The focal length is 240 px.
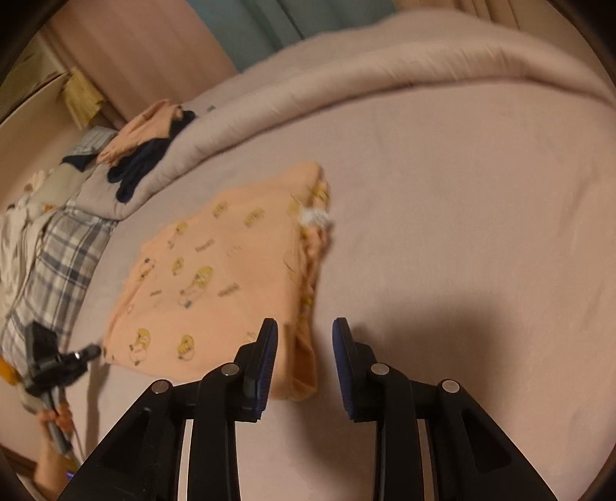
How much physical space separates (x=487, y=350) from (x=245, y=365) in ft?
0.333

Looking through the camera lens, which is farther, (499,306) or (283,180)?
(283,180)

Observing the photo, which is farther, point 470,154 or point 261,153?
point 261,153

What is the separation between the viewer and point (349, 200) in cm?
15.9

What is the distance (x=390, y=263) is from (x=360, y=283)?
0.019 metres

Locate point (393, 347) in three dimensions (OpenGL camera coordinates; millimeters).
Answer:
(39, -37, -100)

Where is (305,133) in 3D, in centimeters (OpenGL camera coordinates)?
(-0.3, 15.4, -24.6)

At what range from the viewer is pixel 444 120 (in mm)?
165

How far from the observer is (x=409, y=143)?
6.58 inches

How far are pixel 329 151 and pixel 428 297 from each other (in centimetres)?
16.4

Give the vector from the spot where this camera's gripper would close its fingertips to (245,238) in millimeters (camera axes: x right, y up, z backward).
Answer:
(-48, 58, -45)

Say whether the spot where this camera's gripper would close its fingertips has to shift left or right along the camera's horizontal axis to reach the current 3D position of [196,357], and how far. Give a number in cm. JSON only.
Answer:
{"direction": "left", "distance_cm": 7.5}

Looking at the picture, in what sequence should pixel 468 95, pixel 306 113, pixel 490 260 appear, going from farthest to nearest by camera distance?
1. pixel 306 113
2. pixel 468 95
3. pixel 490 260

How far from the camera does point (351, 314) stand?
11.7 centimetres

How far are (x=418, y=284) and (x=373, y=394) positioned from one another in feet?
0.199

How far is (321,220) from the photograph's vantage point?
0.155 meters

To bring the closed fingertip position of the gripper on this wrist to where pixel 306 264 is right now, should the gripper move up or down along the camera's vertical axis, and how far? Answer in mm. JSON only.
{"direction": "up", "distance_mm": 38}

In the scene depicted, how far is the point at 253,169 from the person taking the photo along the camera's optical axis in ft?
0.825

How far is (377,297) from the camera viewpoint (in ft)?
0.377

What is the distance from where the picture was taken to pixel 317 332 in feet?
0.396

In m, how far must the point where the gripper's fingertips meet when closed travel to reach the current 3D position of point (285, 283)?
0.031

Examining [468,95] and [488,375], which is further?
[468,95]

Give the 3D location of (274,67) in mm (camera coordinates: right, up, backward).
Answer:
(-83, 488, -429)

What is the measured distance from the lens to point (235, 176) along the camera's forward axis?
0.865 feet

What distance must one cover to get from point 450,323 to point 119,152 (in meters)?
0.579

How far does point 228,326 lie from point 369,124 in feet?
0.731

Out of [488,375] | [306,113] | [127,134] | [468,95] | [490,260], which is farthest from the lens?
[127,134]
